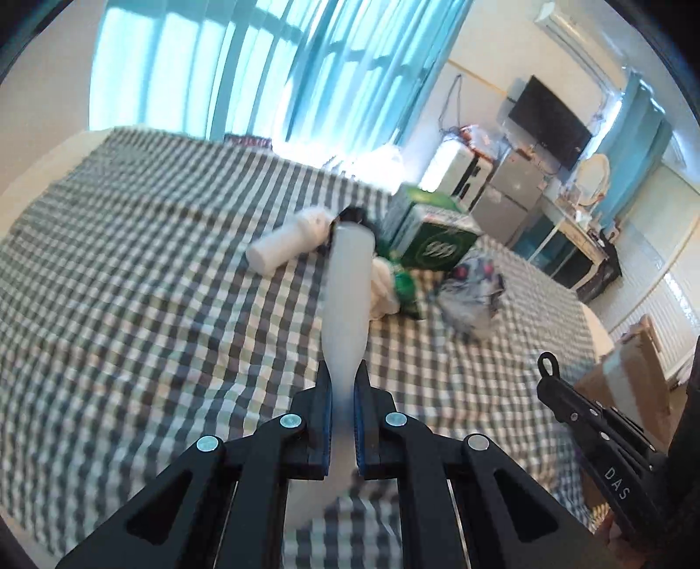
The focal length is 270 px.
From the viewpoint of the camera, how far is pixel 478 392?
230mm

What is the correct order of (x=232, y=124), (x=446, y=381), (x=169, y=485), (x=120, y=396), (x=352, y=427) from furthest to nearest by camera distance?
(x=232, y=124) > (x=446, y=381) > (x=120, y=396) > (x=352, y=427) > (x=169, y=485)

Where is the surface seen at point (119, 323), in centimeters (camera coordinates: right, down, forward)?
(-17.1, 1.8, 15.8)

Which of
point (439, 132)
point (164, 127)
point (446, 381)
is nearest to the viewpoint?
point (446, 381)

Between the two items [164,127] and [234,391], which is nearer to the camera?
[234,391]

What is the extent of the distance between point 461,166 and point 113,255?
5.278 feet

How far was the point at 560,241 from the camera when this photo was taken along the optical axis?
1723 mm

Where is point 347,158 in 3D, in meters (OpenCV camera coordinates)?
(0.049, -0.889, 1.527)

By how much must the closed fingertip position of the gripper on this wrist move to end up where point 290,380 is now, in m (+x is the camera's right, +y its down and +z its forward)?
(-0.035, 0.022, 0.055)

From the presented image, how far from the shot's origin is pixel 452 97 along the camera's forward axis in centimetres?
128.9

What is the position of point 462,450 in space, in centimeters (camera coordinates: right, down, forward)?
(3.5, 4.3, 6.3)

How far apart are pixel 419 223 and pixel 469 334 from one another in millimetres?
131

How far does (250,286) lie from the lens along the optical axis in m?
0.220

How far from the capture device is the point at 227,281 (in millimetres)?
216

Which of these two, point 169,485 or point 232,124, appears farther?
point 232,124

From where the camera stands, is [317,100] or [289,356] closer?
[289,356]

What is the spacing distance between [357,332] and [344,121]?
195.7cm

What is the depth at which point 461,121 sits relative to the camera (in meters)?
1.390

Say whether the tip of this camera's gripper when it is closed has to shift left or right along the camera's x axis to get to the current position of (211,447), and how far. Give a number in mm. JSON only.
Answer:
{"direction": "left", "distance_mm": 35}

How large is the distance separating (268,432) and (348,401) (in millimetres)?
37

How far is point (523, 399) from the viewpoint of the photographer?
0.240 m

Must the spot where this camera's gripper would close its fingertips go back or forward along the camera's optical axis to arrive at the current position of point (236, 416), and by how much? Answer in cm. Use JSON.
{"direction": "forward", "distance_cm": 2.5}

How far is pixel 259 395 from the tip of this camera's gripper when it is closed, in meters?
0.074

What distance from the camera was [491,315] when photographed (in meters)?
0.263

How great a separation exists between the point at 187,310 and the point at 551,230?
2073mm

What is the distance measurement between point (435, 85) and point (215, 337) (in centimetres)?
191.6

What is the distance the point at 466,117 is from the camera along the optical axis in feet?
4.466
